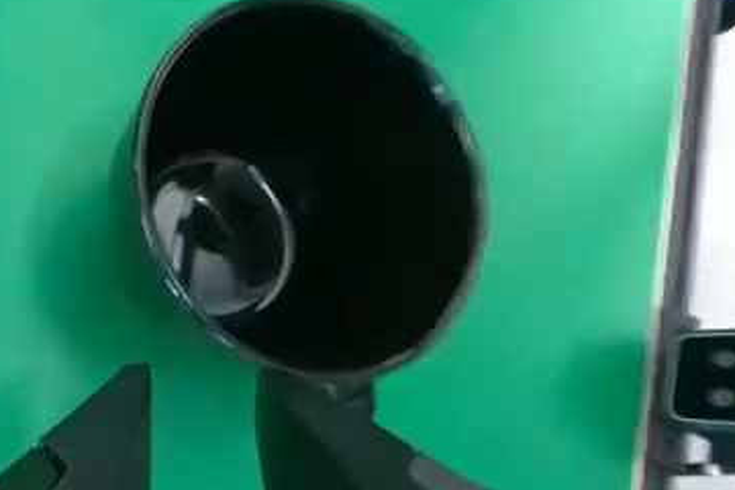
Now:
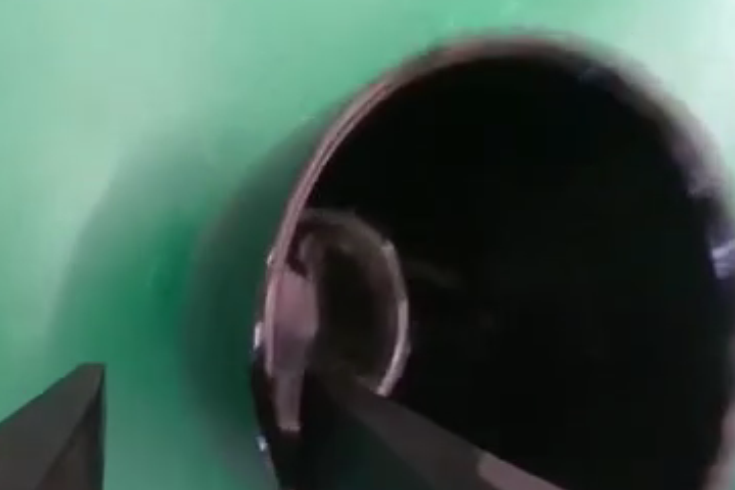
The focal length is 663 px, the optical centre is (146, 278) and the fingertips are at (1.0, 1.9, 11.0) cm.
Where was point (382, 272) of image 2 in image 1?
[254, 188]
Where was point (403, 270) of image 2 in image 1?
[267, 181]
